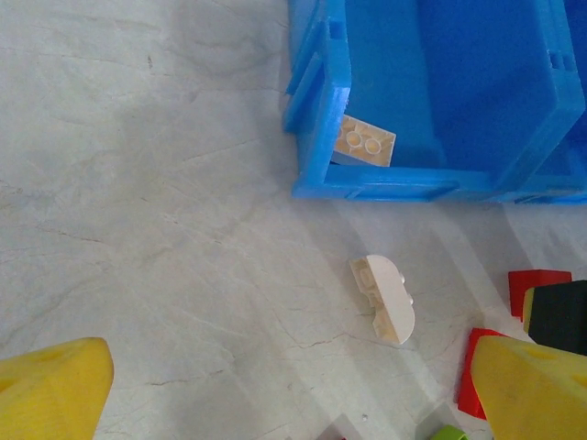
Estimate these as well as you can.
Query: Depth to point (505, 312), please.
Result: About 304 millimeters from the camera.
Query: Pick the nearer of point (488, 29) and point (566, 36).
Result: I'd say point (566, 36).
Query: Distance from camera: which is greater, point (106, 82) or point (436, 228)?
Result: Point (436, 228).
Query: Depth to point (184, 277), please.
Result: Estimated at 248 millimeters.
Query: Distance of point (51, 276) from the lens?
Result: It's roughly 229 millimeters from the lens.
